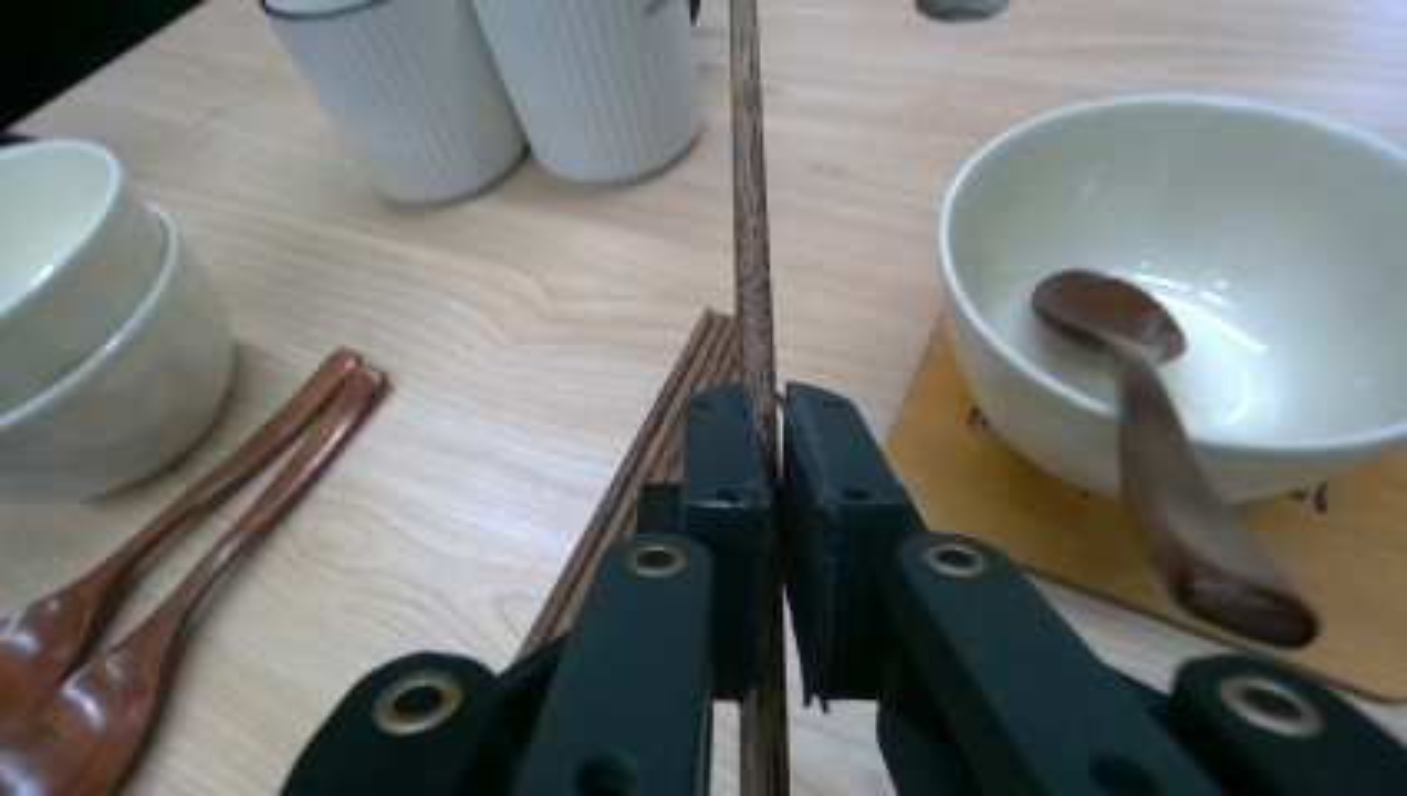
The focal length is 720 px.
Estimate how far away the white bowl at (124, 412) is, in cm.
23.6
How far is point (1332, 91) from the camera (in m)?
0.30
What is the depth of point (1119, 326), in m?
0.21
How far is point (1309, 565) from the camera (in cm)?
18.8
